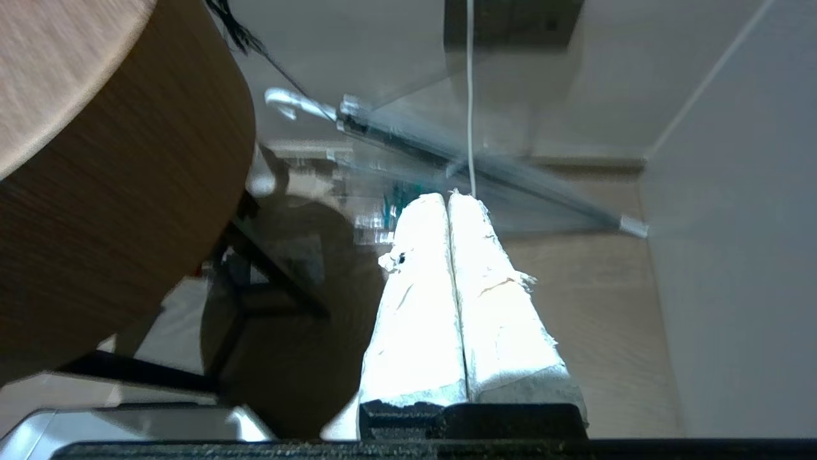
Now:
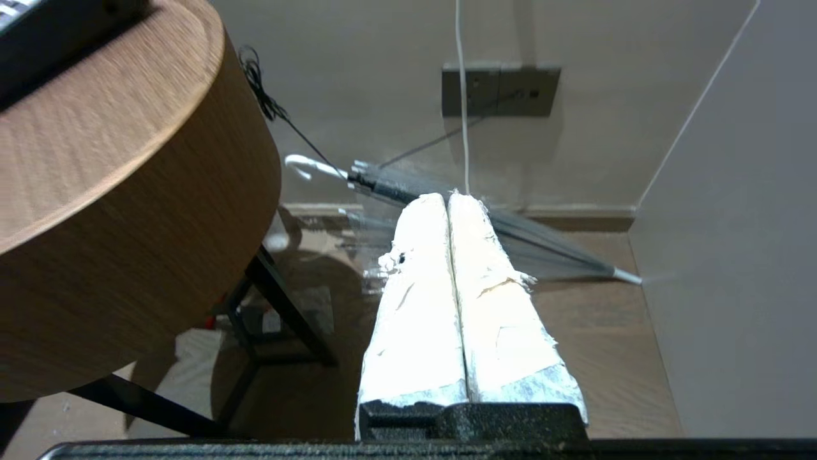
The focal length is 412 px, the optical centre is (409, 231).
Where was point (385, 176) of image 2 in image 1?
[378, 119]
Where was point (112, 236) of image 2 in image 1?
[29, 225]
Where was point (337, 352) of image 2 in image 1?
[328, 305]
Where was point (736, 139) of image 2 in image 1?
[782, 86]
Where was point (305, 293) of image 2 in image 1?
[293, 242]
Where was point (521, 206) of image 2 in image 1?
[525, 153]
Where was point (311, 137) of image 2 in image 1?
[291, 71]
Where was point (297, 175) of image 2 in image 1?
[280, 114]
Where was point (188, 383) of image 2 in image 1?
[176, 333]
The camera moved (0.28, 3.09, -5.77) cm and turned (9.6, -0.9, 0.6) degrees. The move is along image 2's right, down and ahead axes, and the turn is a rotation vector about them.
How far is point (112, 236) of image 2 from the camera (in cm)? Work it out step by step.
Match in image 1: (29, 225)
Lens distortion: small
Corrected for the turn = (29, 225) rotated by (-9.6, 0.9, -0.6) degrees = (37, 298)
Shift in x = 37 - 112 = -75 px
Pixels from centre = 37 - 409 = -372 px
Depth = (focal length × move right - pixels from centre × move ahead) / shift = (412 × 0.28 - (-372) × (-5.77)) / (-75) = (115.36 - 2146.44) / (-75) = -2031.08 / (-75) = 27.1 cm
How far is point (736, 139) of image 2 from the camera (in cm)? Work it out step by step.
Match in image 1: (782, 86)
Lens distortion: too large to triangulate
Depth ≈ 54.7 cm
